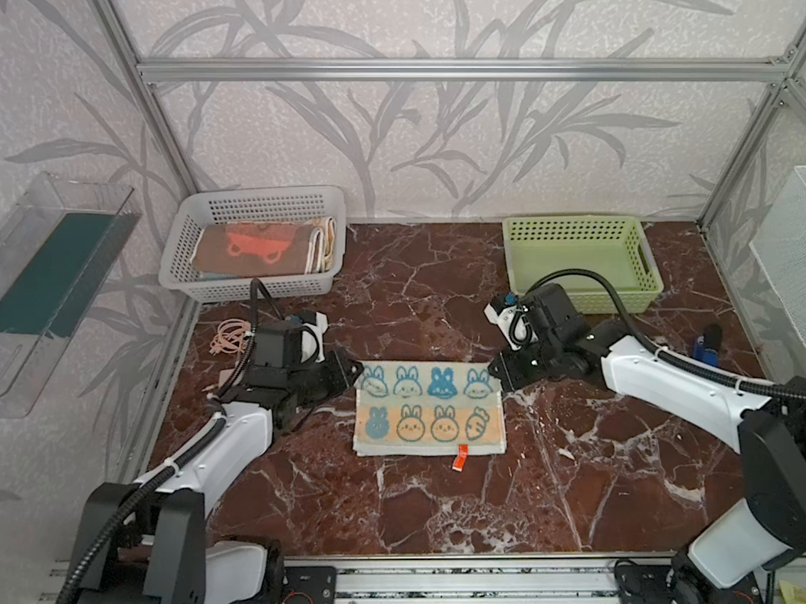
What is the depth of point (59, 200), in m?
0.80
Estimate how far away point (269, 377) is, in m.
0.70
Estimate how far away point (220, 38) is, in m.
0.95
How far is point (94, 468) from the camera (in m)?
0.88
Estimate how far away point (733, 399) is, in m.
0.50
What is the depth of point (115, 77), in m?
0.94
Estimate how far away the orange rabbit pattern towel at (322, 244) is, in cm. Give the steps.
Edge pixels: (319, 272), (324, 217)
Physical size ~ 12.3 cm
Size in pixels = sqrt((324 - 319)**2 + (272 - 217)**2) = 55 px
Focal length ~ 520 px
Depth = focal length * physical size / size in pixels = 520 * 12.3 / 55 = 116.3 cm
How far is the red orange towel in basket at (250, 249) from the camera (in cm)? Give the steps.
Edge pixels: (193, 249), (308, 249)
Physical size ~ 24.6 cm
Size in pixels = 308 - 193 = 115 px
Depth = focal length * physical size / size in pixels = 520 * 24.6 / 115 = 111.2 cm
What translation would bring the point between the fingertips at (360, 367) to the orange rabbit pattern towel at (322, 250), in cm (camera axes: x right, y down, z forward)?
-10.9, -20.8, 20.2
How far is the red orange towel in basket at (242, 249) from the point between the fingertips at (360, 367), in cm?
40.6
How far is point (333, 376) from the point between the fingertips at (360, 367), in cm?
10.4
